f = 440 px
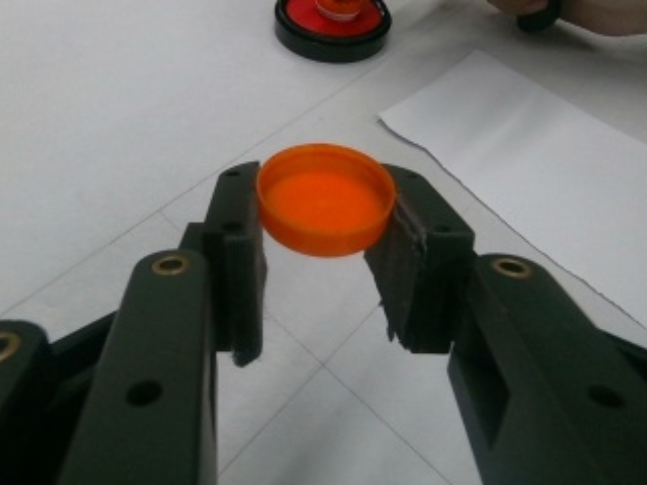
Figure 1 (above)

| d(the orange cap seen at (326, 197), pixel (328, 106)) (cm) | 13.7 |
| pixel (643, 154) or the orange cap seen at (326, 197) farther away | pixel (643, 154) |
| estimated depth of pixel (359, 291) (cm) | 17.0 |
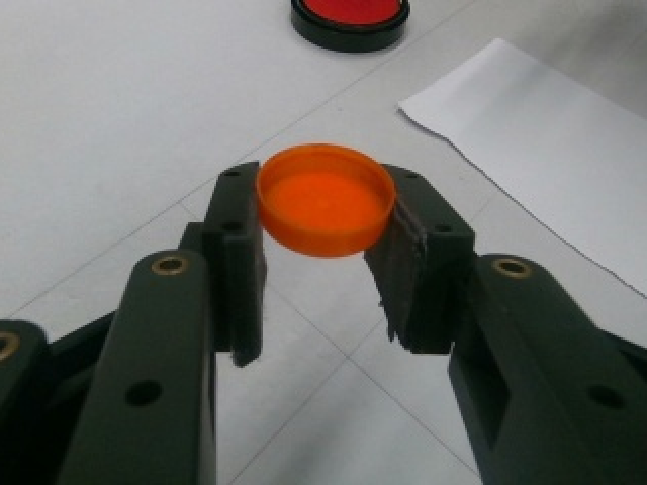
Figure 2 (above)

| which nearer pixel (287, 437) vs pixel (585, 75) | pixel (287, 437) |
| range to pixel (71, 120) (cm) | 19.7 |
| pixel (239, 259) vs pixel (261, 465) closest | pixel (239, 259) |
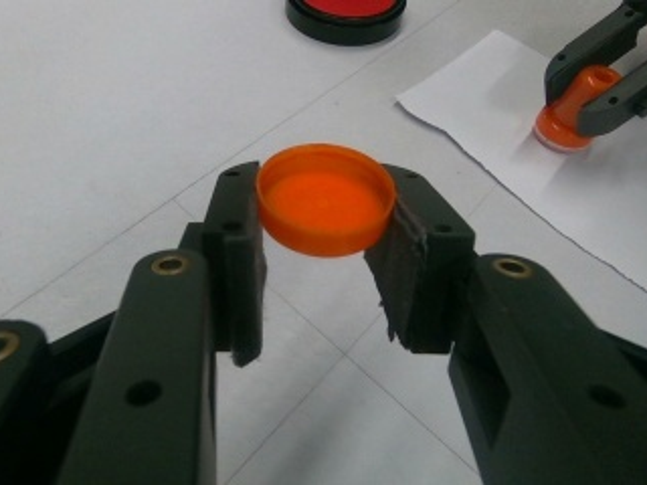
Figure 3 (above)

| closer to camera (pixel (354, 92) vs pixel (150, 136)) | pixel (150, 136) |
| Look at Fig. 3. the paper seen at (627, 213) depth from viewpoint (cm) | 19.7 |
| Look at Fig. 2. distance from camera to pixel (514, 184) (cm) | 20.3 |
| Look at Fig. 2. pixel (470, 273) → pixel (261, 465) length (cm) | 8.8 |
